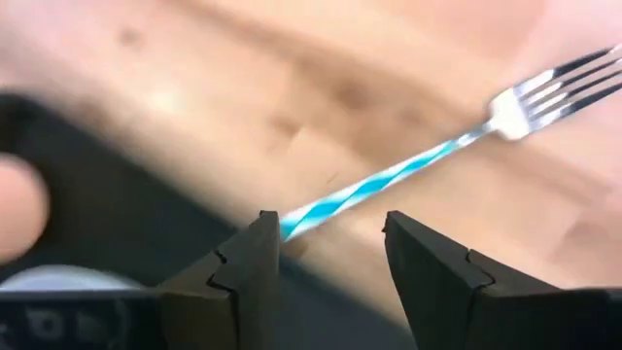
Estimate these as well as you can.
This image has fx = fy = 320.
To drag a cursor across this photo from the teal-patterned utensil handle at (312, 214) to the fork at (536, 102), which way would you move the mouse, right or left?
=> right
Which direction, left or right in the image, do you nudge the teal-patterned utensil handle at (312, 214) to move it farther from the fork at (536, 102)?
=> left
